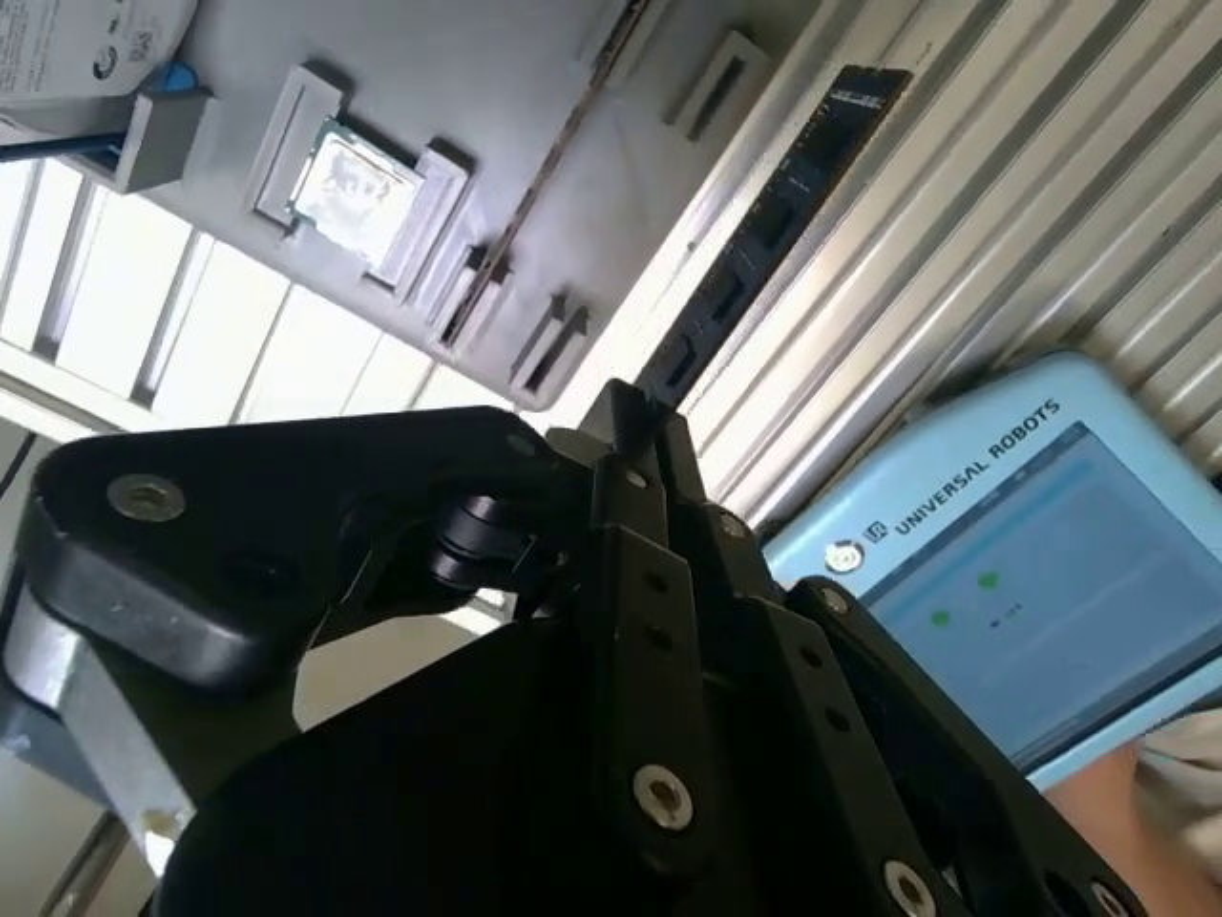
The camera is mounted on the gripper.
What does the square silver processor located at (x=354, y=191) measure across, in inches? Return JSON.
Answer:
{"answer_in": 1.5}
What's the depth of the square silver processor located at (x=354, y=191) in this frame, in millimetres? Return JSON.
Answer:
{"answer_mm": 263}
